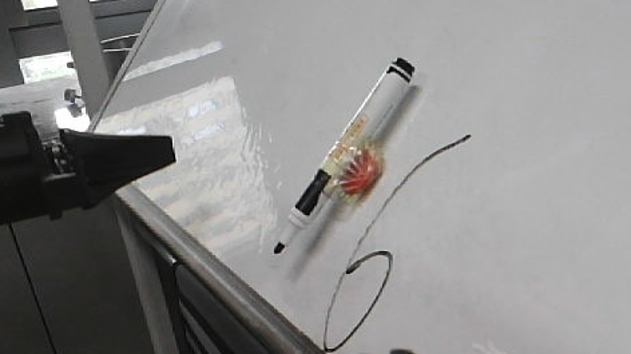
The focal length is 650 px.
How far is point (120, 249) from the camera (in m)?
1.07
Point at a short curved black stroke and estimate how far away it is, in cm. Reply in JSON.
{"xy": [353, 265], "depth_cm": 38.0}
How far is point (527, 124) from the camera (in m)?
0.33
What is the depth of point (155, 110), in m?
0.72
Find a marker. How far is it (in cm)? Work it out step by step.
Position in the image: (383, 99)
Opposite edges: (275, 253), (409, 63)
Span in pixels = √((409 − 275)² + (253 − 63)²) = 232 px
True span ≈ 14.1 cm
Depth = focal length × true span / span in pixels = 650 × 14.1 / 232 = 39.5 cm
